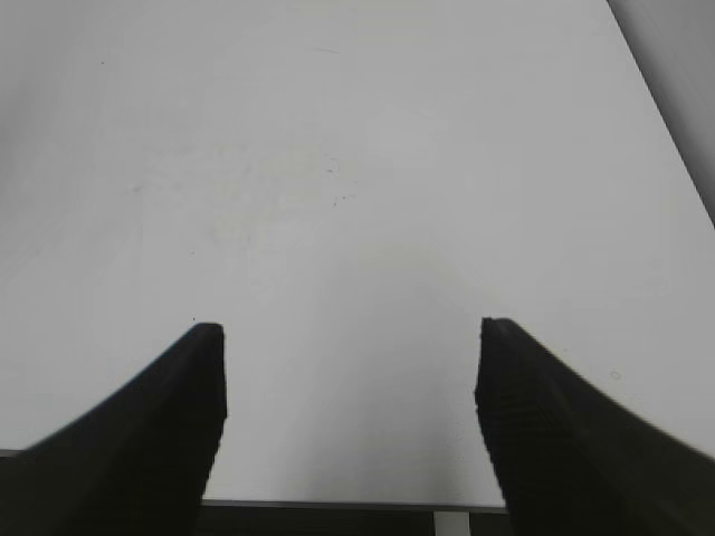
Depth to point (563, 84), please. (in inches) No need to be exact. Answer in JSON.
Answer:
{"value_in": 22}
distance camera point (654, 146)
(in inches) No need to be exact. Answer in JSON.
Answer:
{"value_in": 20}
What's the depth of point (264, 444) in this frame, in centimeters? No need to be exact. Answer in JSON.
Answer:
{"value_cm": 34}
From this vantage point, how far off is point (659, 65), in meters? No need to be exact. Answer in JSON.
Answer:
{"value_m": 0.58}
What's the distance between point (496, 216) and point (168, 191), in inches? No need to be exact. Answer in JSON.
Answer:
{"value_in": 11}
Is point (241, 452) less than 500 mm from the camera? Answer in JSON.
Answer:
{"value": true}
